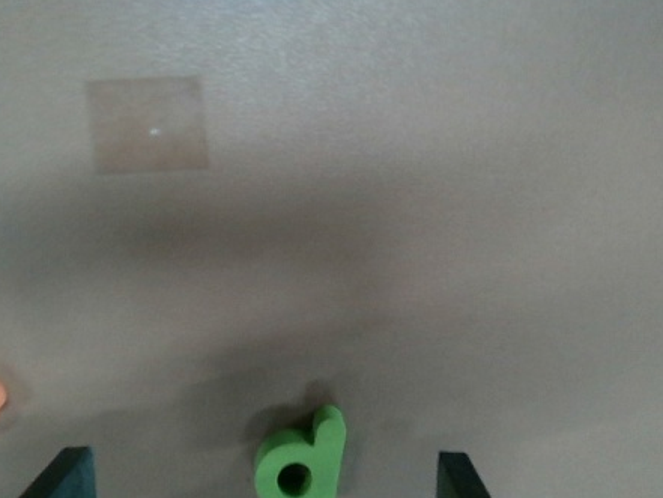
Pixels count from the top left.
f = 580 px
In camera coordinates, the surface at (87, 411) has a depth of 167 mm.
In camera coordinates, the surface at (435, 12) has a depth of 150 mm.
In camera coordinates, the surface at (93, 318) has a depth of 161 mm.
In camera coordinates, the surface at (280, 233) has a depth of 160 mm.
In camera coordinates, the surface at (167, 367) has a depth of 166 mm.
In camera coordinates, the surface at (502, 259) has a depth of 167 mm.
